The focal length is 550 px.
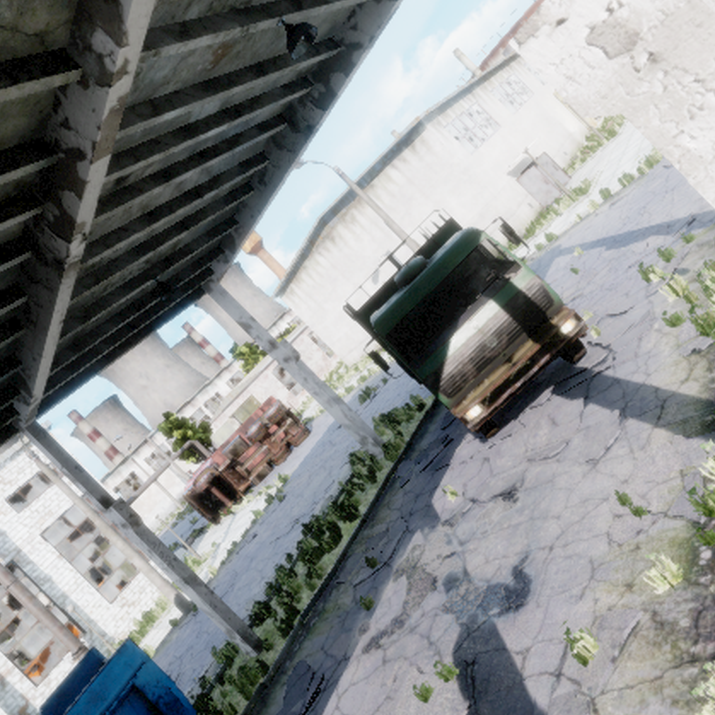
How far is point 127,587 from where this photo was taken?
27.7 meters

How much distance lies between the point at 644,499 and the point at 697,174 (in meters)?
5.00

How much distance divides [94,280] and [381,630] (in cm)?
832

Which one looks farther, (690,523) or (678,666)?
(690,523)

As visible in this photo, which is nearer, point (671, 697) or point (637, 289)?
point (671, 697)

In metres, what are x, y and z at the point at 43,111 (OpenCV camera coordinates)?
(-3.52, -2.75, 5.70)

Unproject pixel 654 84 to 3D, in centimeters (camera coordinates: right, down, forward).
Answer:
(169, -158, 336)

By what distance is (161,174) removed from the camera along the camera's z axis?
9573 millimetres

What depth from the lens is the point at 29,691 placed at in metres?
23.5

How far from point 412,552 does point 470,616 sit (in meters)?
2.95

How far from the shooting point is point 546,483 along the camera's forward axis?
9310mm

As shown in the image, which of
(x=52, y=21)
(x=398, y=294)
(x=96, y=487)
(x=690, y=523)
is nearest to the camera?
(x=52, y=21)

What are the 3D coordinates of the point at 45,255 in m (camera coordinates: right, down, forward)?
(-4.54, -1.48, 7.42)

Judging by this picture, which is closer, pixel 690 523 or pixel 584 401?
pixel 690 523

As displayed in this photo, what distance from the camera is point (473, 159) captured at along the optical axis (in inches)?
1144

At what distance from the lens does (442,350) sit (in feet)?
35.1

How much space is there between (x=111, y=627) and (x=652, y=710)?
28143mm

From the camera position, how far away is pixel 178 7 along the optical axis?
6.13 meters

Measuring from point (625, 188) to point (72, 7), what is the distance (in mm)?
20191

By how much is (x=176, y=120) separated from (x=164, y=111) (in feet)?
4.05

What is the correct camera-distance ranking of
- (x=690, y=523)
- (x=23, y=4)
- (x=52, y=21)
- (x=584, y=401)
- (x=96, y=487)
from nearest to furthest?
(x=23, y=4) < (x=52, y=21) < (x=690, y=523) < (x=584, y=401) < (x=96, y=487)

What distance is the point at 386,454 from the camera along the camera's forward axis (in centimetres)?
1605

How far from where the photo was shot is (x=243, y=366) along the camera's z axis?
6734 cm
